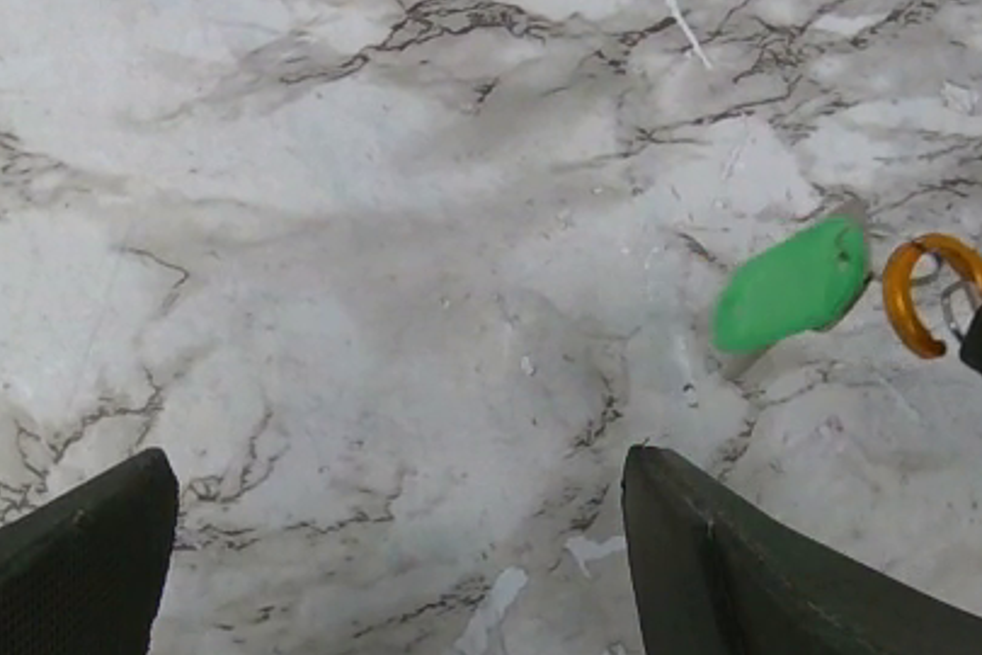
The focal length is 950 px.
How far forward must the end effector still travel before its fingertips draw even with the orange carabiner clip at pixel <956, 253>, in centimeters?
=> 3.3
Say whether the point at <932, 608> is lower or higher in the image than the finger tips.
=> lower
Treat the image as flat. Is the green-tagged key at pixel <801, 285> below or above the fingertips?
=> above
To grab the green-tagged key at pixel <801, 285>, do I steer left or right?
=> right
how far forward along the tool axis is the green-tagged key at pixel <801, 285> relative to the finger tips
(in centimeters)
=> 4.1
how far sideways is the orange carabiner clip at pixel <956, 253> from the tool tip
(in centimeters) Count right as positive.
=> +9.4
